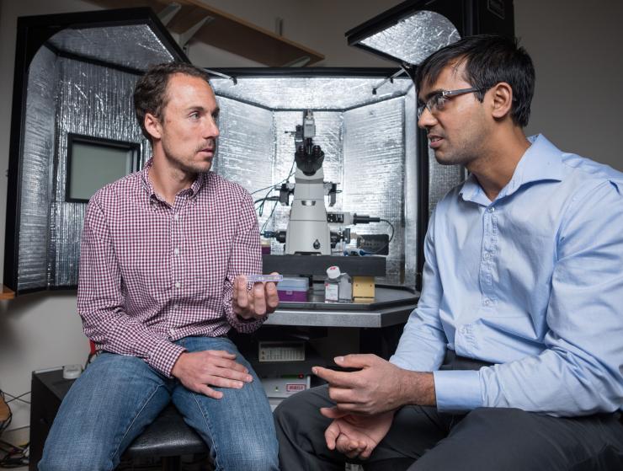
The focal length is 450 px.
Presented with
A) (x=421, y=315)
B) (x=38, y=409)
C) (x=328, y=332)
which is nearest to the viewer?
(x=421, y=315)

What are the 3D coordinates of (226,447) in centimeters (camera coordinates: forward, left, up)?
(85, 16, -40)

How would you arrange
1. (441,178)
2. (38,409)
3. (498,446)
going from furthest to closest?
1. (441,178)
2. (38,409)
3. (498,446)

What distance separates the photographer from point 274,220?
2158 millimetres

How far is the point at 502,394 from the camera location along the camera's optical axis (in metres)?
0.73

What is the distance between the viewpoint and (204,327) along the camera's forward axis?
45.0 inches

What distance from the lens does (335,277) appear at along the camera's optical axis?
54.7 inches

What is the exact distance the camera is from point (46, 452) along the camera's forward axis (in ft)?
2.69

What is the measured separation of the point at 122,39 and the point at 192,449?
1.37 meters

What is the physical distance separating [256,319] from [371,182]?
112 centimetres

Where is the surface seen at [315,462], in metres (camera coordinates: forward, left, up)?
(0.89, -0.01, -0.45)

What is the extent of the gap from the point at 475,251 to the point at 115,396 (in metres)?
0.79

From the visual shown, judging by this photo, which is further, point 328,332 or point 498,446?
point 328,332

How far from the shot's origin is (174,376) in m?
0.98

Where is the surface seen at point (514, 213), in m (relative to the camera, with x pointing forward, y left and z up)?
(0.87, -0.39, 0.04)

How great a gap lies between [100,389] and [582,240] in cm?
94

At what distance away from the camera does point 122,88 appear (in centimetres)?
191

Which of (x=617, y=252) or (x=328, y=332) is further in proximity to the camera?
(x=328, y=332)

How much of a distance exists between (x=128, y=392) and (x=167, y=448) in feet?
0.45

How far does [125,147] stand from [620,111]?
196 cm

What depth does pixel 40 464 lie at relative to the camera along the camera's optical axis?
2.68 ft

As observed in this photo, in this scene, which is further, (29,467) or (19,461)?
(19,461)

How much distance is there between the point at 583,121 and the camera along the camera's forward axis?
170 centimetres
